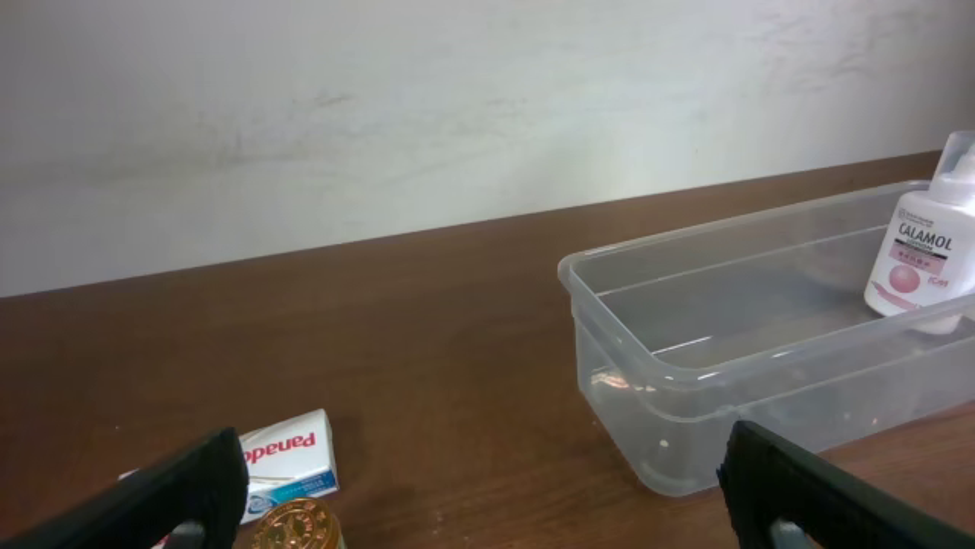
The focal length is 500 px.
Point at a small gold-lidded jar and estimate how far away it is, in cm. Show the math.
Pixel: (299, 525)
Endpoints: (259, 523), (337, 523)
Apparent size = 337 - 259 = 78 px
Physical size ≈ 3.7 cm
Distance = focal length * physical size / apparent size = 500 * 3.7 / 78 = 23.7 cm
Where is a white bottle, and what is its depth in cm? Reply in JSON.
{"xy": [922, 275], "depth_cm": 36.5}
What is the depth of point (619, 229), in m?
0.585
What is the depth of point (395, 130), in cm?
56.7
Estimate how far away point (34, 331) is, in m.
0.491
